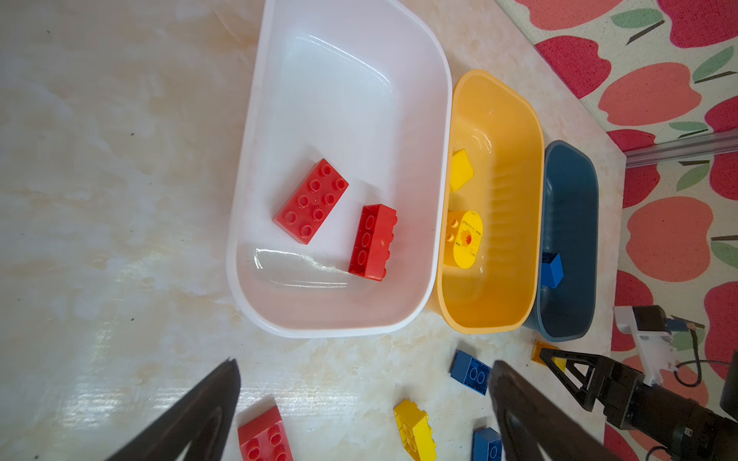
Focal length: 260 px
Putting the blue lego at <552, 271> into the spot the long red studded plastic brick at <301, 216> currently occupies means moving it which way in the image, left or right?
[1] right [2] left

2

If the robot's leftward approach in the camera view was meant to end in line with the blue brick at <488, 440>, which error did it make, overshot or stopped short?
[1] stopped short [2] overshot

2

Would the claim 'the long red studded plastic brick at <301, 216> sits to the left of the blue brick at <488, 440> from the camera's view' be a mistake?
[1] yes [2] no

2

